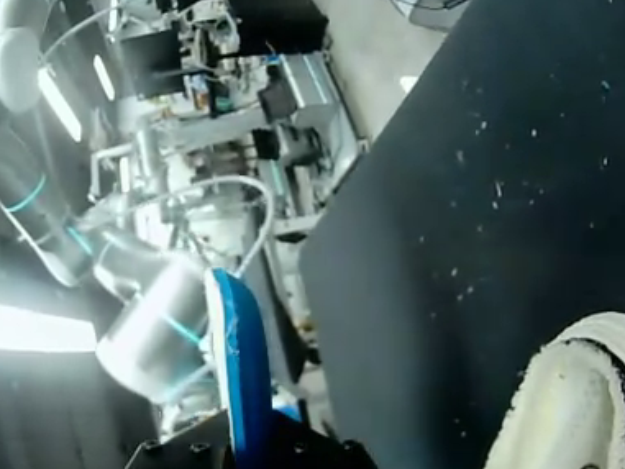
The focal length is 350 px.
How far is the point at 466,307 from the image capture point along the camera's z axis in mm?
229

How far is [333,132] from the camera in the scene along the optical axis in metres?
1.977

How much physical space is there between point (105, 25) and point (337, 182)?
4.878 m

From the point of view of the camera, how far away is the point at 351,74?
5.775 ft

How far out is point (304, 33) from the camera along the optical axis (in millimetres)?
1862

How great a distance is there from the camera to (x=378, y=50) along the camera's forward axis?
1.459 m

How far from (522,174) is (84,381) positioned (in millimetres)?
4485

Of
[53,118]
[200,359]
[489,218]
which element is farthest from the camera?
[53,118]

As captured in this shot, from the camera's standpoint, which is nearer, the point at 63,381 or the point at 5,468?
the point at 5,468

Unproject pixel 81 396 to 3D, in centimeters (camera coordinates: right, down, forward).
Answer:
(-266.1, 183.4, 305.7)

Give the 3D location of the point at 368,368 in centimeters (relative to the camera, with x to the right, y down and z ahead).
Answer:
(7.8, 17.1, 42.8)

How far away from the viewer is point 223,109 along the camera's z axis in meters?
2.189

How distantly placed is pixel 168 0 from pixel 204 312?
4.313 m

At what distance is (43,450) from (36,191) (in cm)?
340.7

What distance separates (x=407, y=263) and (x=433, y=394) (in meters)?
0.121

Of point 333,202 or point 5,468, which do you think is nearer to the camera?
point 333,202

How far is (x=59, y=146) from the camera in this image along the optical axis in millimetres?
3568

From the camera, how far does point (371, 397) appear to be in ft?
1.397

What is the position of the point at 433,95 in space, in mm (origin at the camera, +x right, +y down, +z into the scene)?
(88, -99, 222)

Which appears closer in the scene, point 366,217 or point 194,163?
point 366,217

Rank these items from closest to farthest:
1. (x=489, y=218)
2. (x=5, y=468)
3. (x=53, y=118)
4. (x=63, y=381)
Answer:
(x=489, y=218) < (x=5, y=468) < (x=63, y=381) < (x=53, y=118)

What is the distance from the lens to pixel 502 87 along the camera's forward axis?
0.529 ft

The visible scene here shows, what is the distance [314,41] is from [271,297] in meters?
1.596
